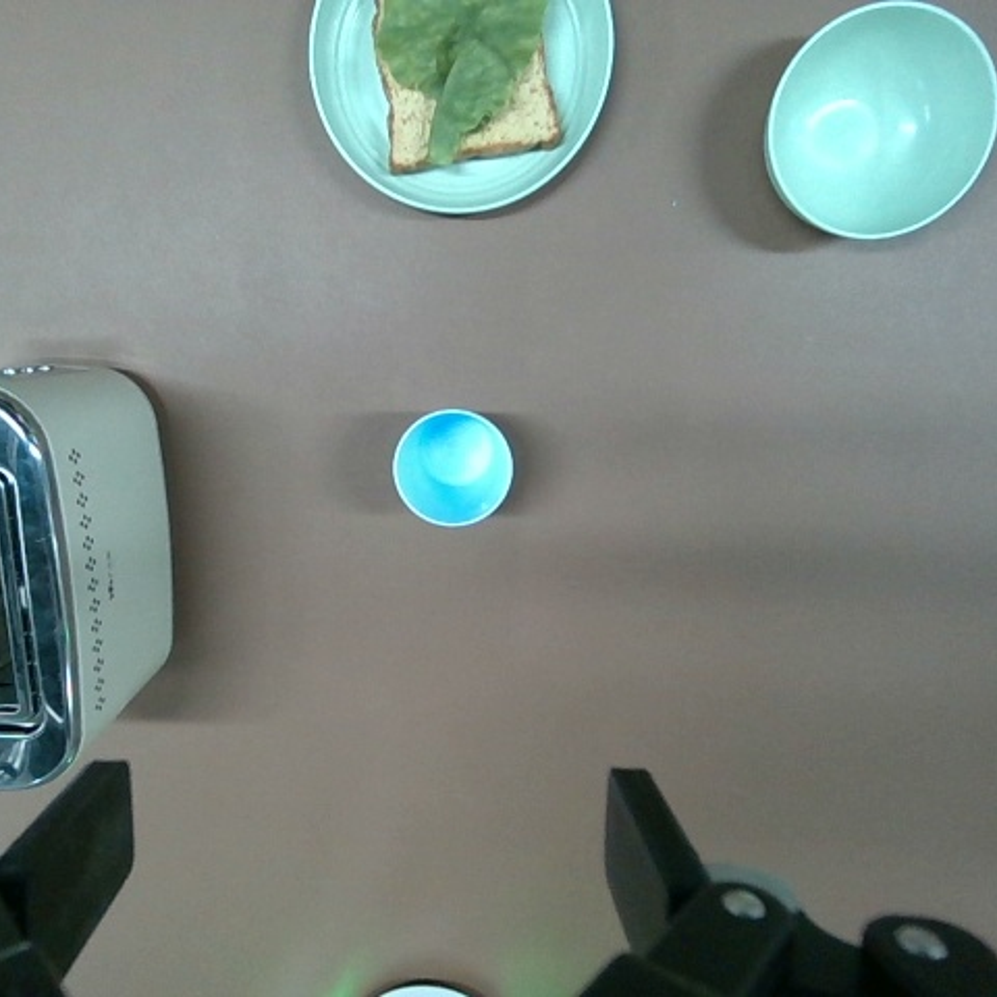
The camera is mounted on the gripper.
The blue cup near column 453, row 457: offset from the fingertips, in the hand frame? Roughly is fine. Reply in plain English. 33 millimeters right, 61 millimeters up and 441 millimeters forward, relative to the hand.
